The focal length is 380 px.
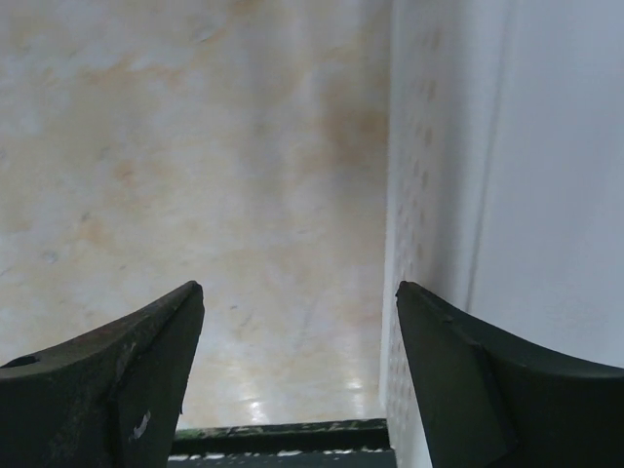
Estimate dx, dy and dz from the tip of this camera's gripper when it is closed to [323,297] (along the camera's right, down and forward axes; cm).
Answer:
(1.1, 1.7, 8.7)

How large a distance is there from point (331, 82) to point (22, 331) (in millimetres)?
276

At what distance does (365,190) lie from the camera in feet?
0.670

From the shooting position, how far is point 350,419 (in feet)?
0.924

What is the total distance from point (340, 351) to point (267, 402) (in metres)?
0.075

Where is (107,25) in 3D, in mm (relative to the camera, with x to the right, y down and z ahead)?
(-98, -101, 180)

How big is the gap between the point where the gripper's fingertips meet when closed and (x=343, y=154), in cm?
8.1

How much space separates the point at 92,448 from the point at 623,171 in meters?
0.232

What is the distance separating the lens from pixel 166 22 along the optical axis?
0.582 ft

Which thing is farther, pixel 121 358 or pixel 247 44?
pixel 247 44

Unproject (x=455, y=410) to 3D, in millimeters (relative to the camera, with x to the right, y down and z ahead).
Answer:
(36, 43, 95)

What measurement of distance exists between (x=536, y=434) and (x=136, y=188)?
214 millimetres

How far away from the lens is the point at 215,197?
0.701 ft

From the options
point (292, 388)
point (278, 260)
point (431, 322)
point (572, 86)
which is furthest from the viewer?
point (292, 388)

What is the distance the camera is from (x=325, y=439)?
0.296 meters

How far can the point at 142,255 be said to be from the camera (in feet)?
0.772

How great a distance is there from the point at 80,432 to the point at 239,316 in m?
0.183

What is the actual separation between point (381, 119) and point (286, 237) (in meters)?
0.083

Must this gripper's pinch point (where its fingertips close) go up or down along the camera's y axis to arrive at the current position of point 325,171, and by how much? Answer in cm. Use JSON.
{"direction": "up", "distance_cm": 5.5}

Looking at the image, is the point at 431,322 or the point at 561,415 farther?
the point at 431,322

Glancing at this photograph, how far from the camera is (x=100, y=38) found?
183 mm

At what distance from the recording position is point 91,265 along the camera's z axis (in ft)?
0.795

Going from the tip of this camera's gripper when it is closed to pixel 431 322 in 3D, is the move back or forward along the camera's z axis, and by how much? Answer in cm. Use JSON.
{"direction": "back", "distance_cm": 3.7}

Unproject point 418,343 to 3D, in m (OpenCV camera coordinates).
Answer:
(0.035, 0.035, 0.124)

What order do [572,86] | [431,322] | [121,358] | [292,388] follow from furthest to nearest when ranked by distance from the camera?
[292,388] → [572,86] → [431,322] → [121,358]

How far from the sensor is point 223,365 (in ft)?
0.883
